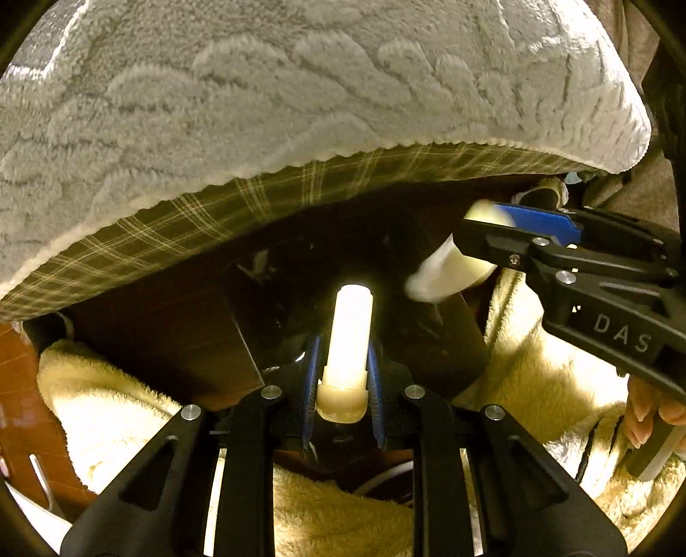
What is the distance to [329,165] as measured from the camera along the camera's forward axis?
145mm

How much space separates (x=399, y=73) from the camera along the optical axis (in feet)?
0.268

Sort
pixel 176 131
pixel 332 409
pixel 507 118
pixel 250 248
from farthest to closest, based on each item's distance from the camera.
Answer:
pixel 250 248 > pixel 507 118 > pixel 332 409 > pixel 176 131

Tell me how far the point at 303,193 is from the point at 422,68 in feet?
0.378

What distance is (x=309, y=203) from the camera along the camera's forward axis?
0.200m

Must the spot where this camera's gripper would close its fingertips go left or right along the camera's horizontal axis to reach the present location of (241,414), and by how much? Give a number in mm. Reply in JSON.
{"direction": "left", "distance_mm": 30}

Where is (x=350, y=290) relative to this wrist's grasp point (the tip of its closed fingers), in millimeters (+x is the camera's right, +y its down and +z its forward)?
(3, -29, -18)

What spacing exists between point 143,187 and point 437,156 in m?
0.189

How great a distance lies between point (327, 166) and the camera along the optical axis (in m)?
0.146

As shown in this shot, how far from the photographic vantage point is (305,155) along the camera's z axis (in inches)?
4.34

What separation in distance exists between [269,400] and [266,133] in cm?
9.5

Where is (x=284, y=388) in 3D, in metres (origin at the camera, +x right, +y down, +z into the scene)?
(-0.019, 0.036, 0.078)

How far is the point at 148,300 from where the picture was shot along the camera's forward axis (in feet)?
0.782

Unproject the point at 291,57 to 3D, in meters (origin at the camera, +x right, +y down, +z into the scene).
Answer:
(-0.017, -0.071, 0.063)

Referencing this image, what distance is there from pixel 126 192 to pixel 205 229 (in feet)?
0.283

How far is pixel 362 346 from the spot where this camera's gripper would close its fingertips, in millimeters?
31

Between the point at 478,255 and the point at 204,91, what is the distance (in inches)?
4.95

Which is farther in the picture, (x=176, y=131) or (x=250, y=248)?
(x=250, y=248)

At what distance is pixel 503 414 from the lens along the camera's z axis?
6.0cm

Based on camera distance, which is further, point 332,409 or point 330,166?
point 330,166

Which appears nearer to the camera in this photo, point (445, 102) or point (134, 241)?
point (445, 102)

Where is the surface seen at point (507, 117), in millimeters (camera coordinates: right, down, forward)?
(103, -100, 120)

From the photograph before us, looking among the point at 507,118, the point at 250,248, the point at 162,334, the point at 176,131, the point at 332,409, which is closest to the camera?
the point at 176,131

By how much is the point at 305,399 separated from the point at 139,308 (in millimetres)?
276

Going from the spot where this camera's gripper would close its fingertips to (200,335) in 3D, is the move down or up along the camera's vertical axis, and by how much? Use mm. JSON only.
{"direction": "down", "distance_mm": 30}

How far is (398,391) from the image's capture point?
0.079 meters

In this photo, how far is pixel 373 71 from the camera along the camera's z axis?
7.8 centimetres
